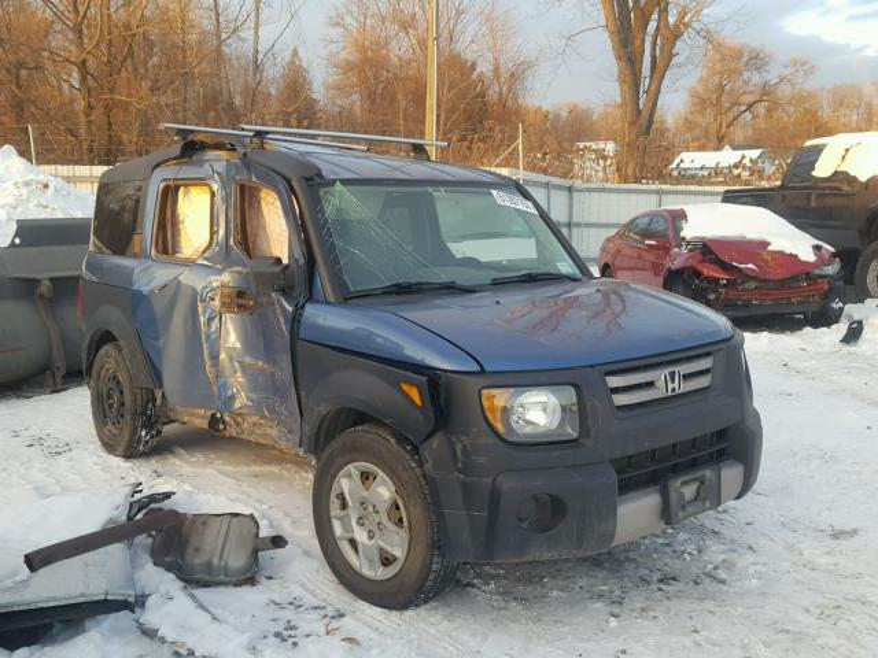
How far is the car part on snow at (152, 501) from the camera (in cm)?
428.5
